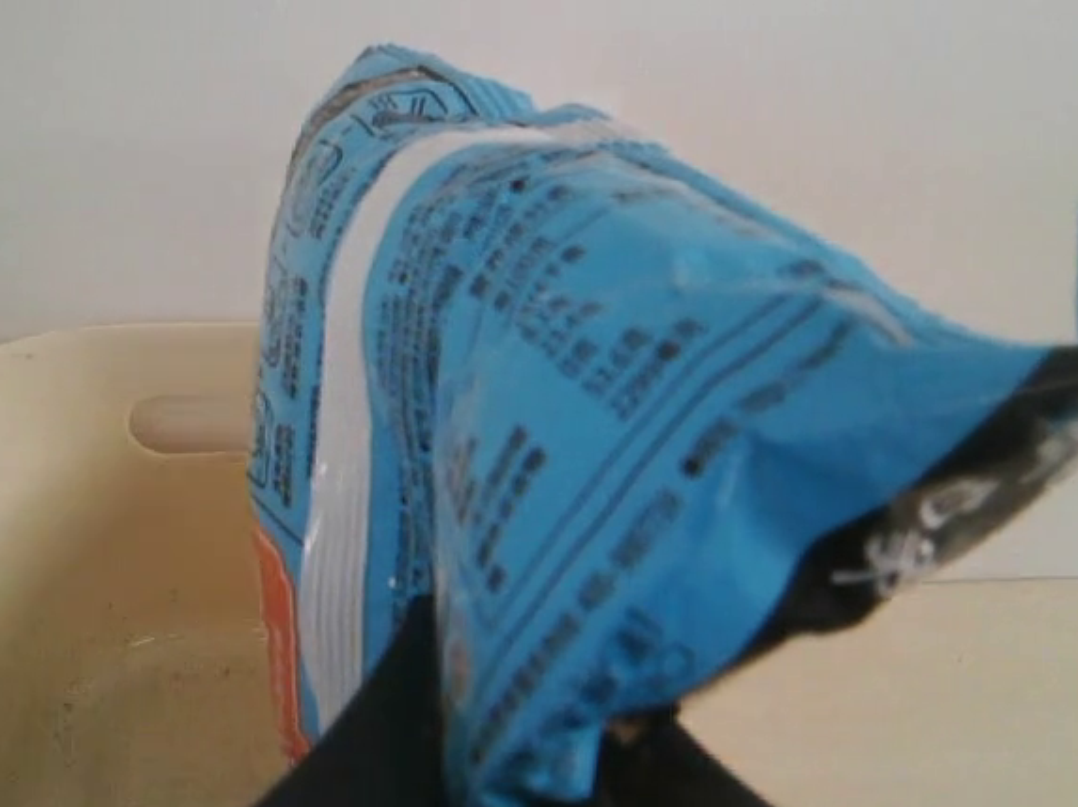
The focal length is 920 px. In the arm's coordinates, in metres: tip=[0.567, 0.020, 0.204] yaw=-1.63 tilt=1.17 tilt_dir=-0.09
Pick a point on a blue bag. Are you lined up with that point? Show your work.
Blue bag: pixel (614, 433)
Spot straight below the gripper: (493, 658)
Error right in the image: about 0.004 m
Error up in the image: about -0.015 m (measured parallel to the ground, though from here the point appears above the landing spot)
Image right, in the arm's axes = (cos(yaw), sin(yaw)) = (cos(-1.63), sin(-1.63)) = (-0.059, -0.998)
Image up, in the arm's axes = (-sin(yaw), cos(yaw)) = (0.998, -0.059)
Move = error right * image right + error up * image up = 0.004 * (-0.059, -0.998) + (-0.015) * (0.998, -0.059) = (-0.015, -0.003) m
Goal = tip + move = (0.567, 0.020) + (-0.015, -0.003) = (0.552, 0.017) m
Distance to move = sqrt((-0.015)^2 + (-0.003)^2) = 0.015 m
Lined up (within 0.02 m)? 0.015 < 0.02, so yes
